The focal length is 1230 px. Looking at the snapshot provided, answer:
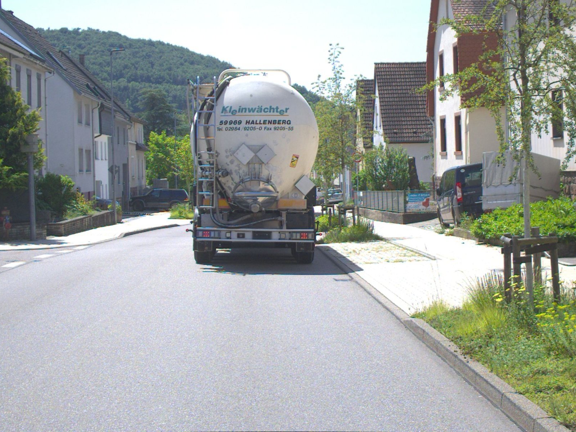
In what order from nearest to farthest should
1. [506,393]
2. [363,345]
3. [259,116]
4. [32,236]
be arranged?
[506,393], [363,345], [259,116], [32,236]

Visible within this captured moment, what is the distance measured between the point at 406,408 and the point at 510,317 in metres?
2.98

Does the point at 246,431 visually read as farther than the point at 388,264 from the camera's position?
No

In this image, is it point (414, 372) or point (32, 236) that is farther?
point (32, 236)

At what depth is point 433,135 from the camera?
67.6 m

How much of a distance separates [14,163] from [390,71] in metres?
45.2

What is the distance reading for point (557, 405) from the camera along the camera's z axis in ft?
26.8

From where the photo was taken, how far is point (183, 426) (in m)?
8.13

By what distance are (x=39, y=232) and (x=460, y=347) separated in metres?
28.3

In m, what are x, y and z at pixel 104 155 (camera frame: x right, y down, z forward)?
(-11.17, -3.64, 74.86)

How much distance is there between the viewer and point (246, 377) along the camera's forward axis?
403 inches

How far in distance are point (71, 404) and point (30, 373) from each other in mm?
1578

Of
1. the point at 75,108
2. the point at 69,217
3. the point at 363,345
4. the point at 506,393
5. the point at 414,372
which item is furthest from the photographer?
the point at 75,108

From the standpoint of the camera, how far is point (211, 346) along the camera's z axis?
12.4 meters

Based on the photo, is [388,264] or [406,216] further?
[406,216]

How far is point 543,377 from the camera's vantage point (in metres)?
9.17

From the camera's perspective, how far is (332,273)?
913 inches

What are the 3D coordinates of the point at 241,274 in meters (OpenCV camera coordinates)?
(-0.87, 1.08, 22.72)

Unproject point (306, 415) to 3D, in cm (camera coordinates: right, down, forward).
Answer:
(13, 138, 857)

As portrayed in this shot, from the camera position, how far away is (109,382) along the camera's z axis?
9981mm

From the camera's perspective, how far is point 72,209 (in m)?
50.3

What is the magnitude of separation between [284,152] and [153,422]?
15081 millimetres

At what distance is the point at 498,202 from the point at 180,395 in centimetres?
2374
